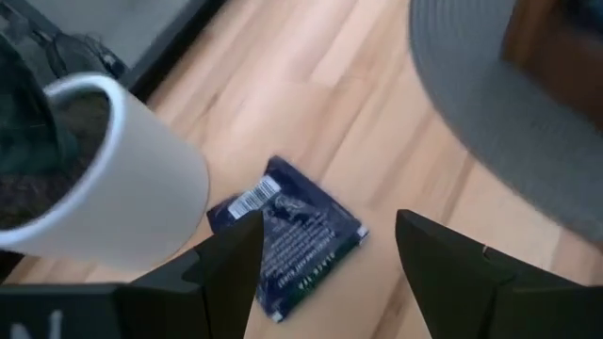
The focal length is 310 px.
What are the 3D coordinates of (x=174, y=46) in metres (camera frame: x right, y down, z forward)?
(-0.115, -0.111, 0.269)

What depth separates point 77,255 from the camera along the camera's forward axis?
0.15 metres

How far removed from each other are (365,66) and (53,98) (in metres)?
0.19

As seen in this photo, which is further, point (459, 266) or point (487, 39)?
point (487, 39)

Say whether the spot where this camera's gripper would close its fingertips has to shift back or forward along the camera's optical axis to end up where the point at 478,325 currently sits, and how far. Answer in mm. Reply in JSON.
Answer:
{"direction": "back", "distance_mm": 44}

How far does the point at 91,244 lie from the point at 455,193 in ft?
0.59

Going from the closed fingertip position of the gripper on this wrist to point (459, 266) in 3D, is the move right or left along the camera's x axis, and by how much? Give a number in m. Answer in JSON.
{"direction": "right", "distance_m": 0.026}

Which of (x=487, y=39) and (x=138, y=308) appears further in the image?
(x=487, y=39)

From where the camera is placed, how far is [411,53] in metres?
0.20

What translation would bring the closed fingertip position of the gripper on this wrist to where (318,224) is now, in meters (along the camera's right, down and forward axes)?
(-0.002, 0.008, 0.050)

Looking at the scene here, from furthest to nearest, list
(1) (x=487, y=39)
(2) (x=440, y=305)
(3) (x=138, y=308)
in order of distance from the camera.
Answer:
(1) (x=487, y=39) > (2) (x=440, y=305) > (3) (x=138, y=308)

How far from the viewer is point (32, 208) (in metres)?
0.14

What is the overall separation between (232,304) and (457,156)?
13.9 centimetres

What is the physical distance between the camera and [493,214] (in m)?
0.14

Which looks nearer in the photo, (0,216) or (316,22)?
(0,216)

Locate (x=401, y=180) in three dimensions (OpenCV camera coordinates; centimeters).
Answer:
(5.3, 0.4, 16.5)

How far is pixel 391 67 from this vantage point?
0.20 metres

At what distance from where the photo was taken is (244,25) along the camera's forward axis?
0.884 ft

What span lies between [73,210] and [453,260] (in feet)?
0.47

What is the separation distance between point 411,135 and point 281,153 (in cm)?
8.0

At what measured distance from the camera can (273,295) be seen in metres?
0.15

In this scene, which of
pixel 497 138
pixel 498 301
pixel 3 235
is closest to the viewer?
pixel 498 301

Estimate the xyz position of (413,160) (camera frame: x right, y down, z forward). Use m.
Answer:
(0.060, -0.006, 0.168)

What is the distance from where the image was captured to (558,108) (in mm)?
156

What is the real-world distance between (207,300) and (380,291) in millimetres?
105

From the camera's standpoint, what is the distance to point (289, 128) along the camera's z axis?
0.20 metres

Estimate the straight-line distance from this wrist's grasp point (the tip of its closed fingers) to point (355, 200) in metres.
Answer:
0.06
